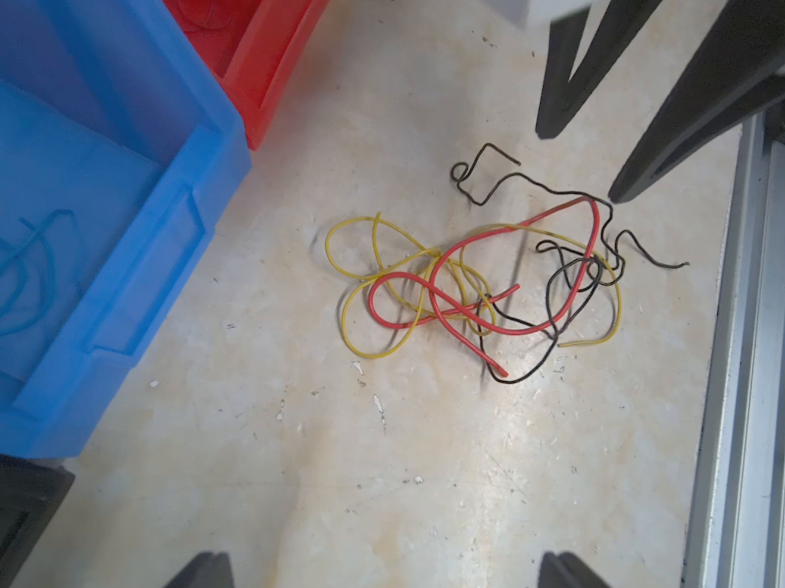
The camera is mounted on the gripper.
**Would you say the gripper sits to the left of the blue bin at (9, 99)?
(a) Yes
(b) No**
b

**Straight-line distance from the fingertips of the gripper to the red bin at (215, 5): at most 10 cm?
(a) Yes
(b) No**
b

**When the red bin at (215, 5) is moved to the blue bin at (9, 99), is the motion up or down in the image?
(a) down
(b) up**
a

